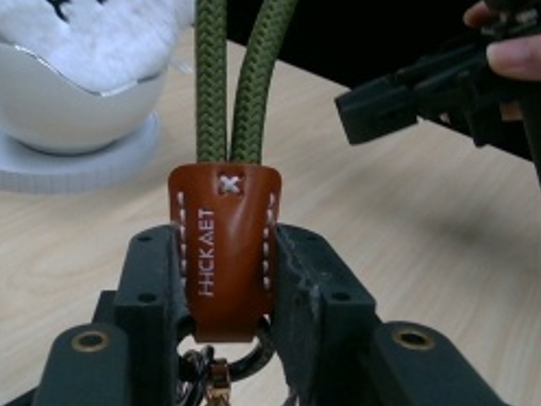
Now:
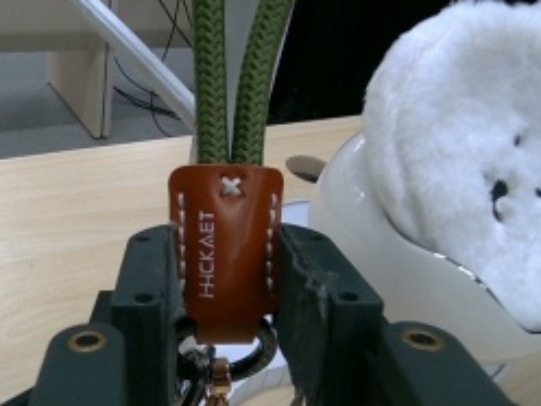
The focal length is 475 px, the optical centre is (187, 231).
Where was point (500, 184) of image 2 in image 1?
out of view
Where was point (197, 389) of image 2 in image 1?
on the gripper
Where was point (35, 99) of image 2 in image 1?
out of view
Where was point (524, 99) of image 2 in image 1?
out of view
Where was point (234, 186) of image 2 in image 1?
moved
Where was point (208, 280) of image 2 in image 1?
moved
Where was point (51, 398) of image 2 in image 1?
on the gripper
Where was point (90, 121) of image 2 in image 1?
out of view
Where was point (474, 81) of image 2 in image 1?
out of view
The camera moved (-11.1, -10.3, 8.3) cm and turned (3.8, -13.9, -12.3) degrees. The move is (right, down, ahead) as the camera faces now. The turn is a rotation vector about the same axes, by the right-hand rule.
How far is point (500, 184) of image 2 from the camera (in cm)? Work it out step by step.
In image 1: out of view, so can't triangulate
Depth by eye ≈ 20.2 cm
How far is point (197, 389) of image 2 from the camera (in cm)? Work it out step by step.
In image 1: it moves with the camera, so can't triangulate
Depth by eye ≈ 9.2 cm
